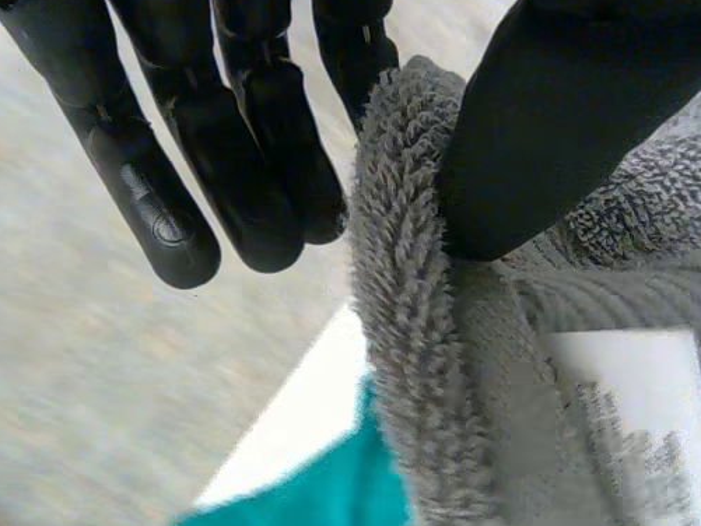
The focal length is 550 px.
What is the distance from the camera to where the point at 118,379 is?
58.3cm

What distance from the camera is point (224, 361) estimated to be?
2.031 ft

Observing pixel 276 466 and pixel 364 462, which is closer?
pixel 364 462

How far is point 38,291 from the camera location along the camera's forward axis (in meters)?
0.548

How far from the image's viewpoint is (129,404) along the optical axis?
0.590 meters

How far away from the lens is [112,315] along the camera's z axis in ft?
1.884

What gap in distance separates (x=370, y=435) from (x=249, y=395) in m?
0.315

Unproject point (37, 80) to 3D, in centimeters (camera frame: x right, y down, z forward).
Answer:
(-30.6, -17.9, 52.8)

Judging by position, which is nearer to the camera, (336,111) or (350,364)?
(350,364)

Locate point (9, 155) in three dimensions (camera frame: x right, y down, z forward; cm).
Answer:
(-33.4, -10.5, 52.6)

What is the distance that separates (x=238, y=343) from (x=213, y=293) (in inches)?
2.57

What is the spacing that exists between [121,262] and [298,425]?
25.4 cm

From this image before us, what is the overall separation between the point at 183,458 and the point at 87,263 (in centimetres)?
24.4

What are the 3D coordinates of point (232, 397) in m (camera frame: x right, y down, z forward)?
(-0.136, 0.156, 0.627)

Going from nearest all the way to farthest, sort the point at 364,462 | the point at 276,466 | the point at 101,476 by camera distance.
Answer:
1. the point at 364,462
2. the point at 276,466
3. the point at 101,476

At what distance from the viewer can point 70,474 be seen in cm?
57.7

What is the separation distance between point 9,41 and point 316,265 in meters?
0.380

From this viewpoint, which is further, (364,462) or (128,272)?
(128,272)

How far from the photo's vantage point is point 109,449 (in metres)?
0.588

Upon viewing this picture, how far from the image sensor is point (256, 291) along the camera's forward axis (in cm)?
62.3

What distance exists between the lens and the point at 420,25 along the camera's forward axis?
0.653 meters

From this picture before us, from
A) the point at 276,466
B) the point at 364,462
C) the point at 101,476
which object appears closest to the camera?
the point at 364,462

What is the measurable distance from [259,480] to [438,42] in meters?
0.527
